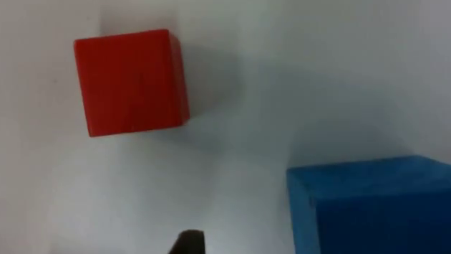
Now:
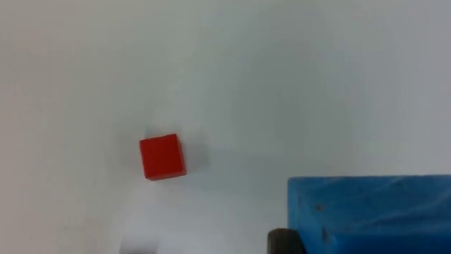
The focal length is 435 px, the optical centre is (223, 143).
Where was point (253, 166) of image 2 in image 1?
[339, 110]
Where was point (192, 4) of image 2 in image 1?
out of view
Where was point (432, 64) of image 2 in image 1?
out of view
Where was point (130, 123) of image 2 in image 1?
out of view
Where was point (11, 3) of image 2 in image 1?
out of view
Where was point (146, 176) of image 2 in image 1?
[93, 135]
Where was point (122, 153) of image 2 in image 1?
[49, 61]
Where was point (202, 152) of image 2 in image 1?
[229, 71]
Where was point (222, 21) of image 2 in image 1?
out of view
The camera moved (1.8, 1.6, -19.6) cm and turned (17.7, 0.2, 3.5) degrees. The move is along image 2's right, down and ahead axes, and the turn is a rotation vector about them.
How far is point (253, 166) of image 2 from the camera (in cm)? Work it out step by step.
In image 1: (339, 110)
Lens distortion: small
Corrected for the turn = (339, 110) rotated by (-17.7, -0.2, -3.5) degrees = (342, 239)
Shift in x = 342 − 253 = 89 px
Pixels from centre = 342 − 223 = 119 px
Depth = (focal length × move right − pixels from centre × move ahead) ÷ shift = (435 × 1.8 − 119 × (-19.6)) ÷ 89 = (783 − (-2332.4)) ÷ 89 = 3115.4 ÷ 89 = 35.0 cm
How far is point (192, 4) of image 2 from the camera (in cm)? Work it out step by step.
In image 1: out of view, so can't triangulate
Depth ≈ 38.4 cm
